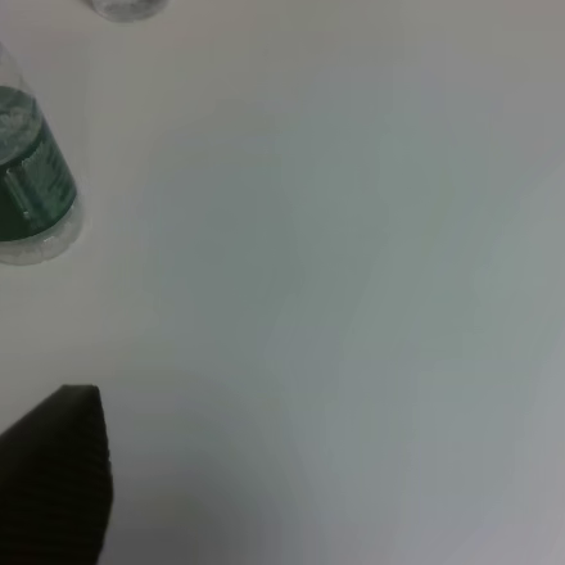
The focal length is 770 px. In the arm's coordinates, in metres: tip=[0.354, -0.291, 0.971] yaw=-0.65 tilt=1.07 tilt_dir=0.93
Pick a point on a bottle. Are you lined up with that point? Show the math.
Bottle: pixel (4, 180)
Spot straight below the gripper: below the image
Error right in the image ≈ -0.157 m
Error up in the image ≈ 0.200 m
Image right, in the arm's axes = (cos(yaw), sin(yaw)) = (cos(-0.65), sin(-0.65)) = (0.796, -0.605)
Image up, in the arm's axes = (-sin(yaw), cos(yaw)) = (0.605, 0.796)
Move = error right × image right + error up × image up = -0.157 × (0.796, -0.605) + 0.200 × (0.605, 0.796) = (-0.004, 0.254) m
Target = tip + move = (0.354, -0.291) + (-0.004, 0.254) = (0.350, -0.037) m
Distance to move = √((-0.004)² + 0.254²) = 0.254 m
Lined up (within 0.02 m)? 0.254 ≥ 0.02, so no
